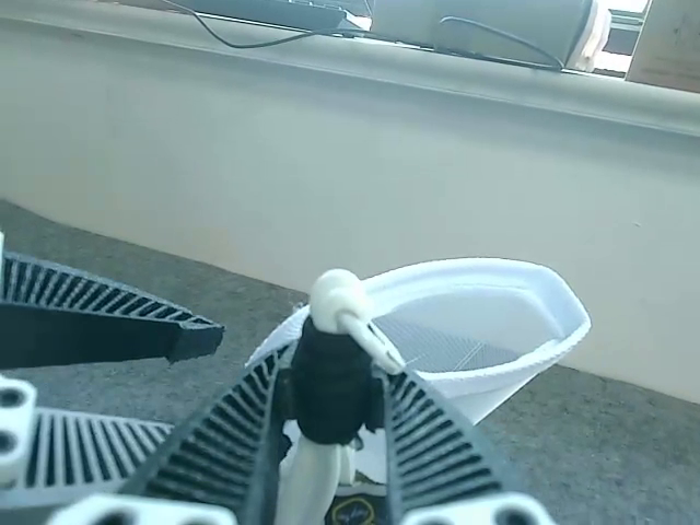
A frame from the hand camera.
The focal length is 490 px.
Pixel (341, 473) has a depth from the camera of 12.5cm.
From the camera's viewpoint, the farther of the pale wall seen at (328, 164) and pixel (585, 18) is the pale wall seen at (328, 164).
The camera's distance to pixel (640, 264) comes out to 45.2cm.
The depth at pixel (642, 257) is 44.9cm.
Relative to the camera, pixel (221, 459) sits at a depth of 8.5cm.
From the lens, pixel (545, 164) is about 44.1cm away.
